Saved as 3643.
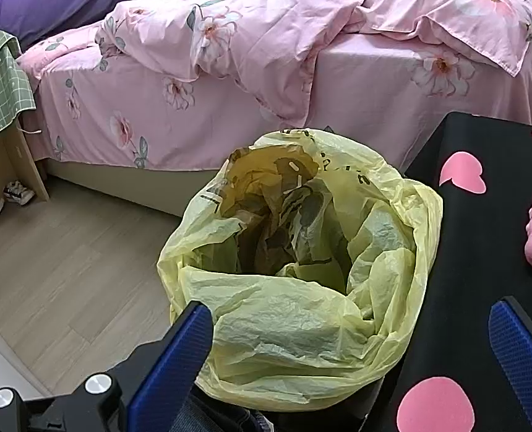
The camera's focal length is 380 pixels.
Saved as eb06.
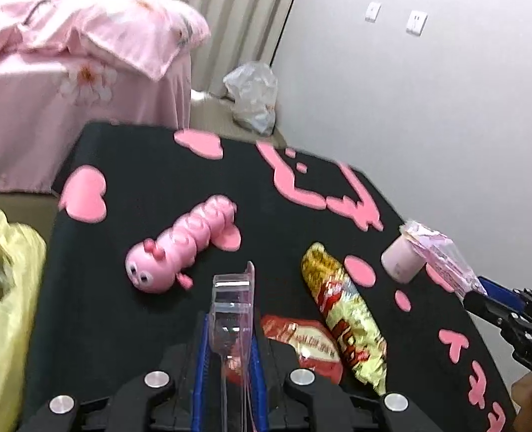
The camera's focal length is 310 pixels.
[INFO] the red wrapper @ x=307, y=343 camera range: 20.7 cm
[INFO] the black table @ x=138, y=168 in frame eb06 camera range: 33.0 cm
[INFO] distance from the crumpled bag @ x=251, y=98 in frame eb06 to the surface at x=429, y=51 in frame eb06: 117.7 cm
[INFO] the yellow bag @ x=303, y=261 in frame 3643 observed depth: 39.6 cm
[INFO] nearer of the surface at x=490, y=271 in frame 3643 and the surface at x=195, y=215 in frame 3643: The surface at x=490, y=271 in frame 3643
